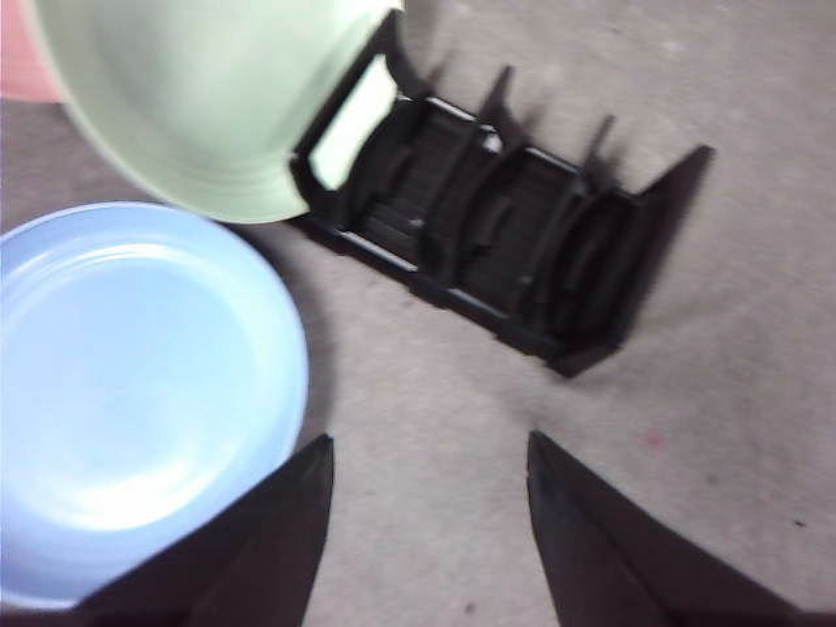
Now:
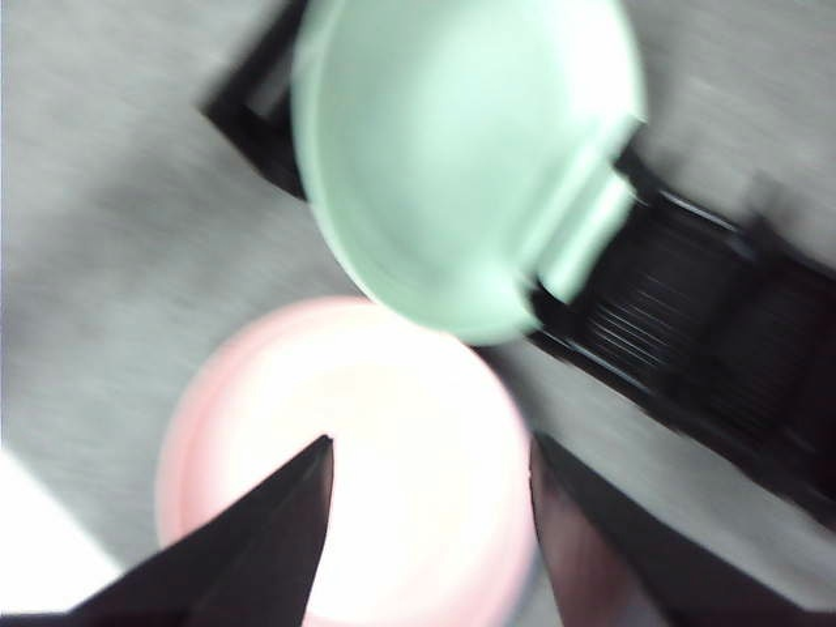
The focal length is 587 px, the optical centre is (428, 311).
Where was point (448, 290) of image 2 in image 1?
[208, 169]
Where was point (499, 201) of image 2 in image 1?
[264, 89]
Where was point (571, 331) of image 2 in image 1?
[338, 218]
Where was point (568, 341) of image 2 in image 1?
[336, 228]
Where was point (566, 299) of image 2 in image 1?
[332, 186]
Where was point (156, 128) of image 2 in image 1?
out of view
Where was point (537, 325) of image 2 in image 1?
[305, 210]
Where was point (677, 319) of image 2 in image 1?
[438, 209]
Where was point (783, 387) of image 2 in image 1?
[525, 265]
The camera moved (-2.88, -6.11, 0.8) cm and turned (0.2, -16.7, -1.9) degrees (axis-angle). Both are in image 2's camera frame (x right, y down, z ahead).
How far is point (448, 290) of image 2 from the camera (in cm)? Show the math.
Match in image 1: (208, 169)
Lens distortion: small
Without the rotation = (208, 169) rotated by (-0.2, 16.7, 1.9) degrees = (393, 176)
Parallax in y = 176 - 290 = -114 px
Pixels from centre = 176 - 311 = -135 px
Depth = (focal length * move down - pixels from centre * move ahead) / parallax = (587 * (-6.11) - (-135) * 0.8) / (-114) = (-3586.57 - (-108)) / (-114) = -3478.57 / (-114) = 30.5 cm
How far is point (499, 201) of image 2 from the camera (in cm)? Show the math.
Match in image 1: (264, 89)
Lens distortion: small
Without the rotation = (264, 89) rotated by (-0.2, 16.7, 1.9) degrees = (446, 97)
Parallax in y = 97 - 201 = -104 px
Pixels from centre = 97 - 311 = -214 px
Depth = (focal length * move down - pixels from centre * move ahead) / parallax = (587 * (-6.11) - (-214) * 0.8) / (-104) = (-3586.57 - (-171.2)) / (-104) = -3415.37 / (-104) = 32.8 cm
